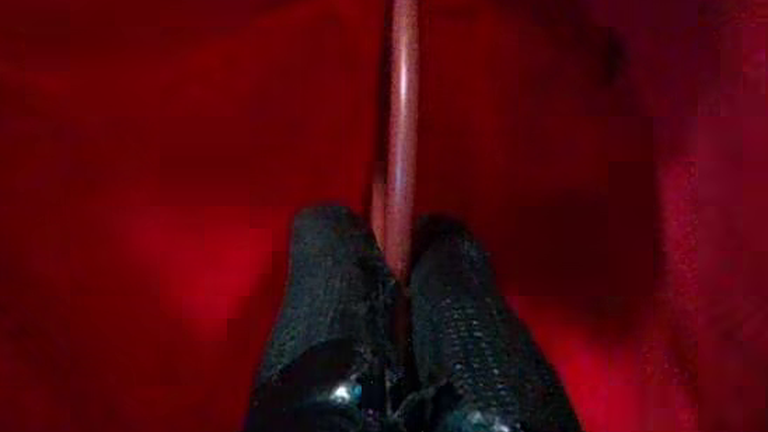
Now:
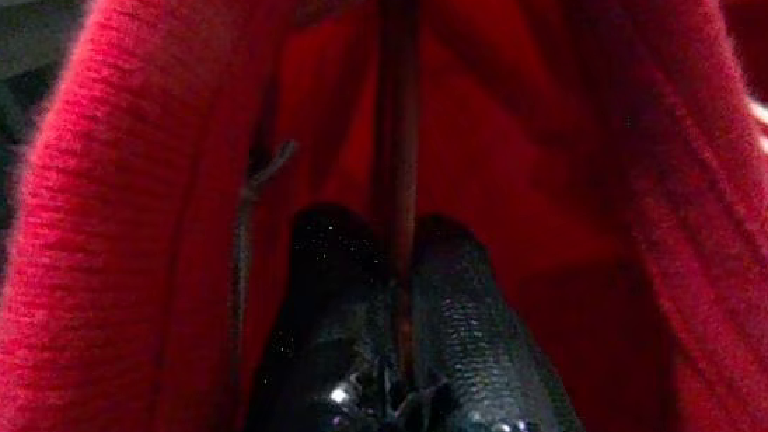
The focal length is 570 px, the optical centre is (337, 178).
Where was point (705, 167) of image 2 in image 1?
moved
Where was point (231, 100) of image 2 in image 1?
moved
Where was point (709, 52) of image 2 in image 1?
moved
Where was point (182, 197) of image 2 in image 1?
moved
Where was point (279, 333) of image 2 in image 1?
on the gripper
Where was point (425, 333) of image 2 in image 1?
on the gripper
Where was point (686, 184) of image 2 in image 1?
moved
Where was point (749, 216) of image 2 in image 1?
moved
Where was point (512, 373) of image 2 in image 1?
on the gripper
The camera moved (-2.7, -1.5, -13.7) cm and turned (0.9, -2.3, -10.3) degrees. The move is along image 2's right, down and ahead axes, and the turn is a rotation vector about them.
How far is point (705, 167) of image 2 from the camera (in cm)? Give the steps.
Same point in image 1: it moved, so can't triangulate
Estimated depth: about 6.9 cm
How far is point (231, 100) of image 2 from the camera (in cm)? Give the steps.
Same point in image 1: it moved, so can't triangulate
Estimated depth: about 6.2 cm
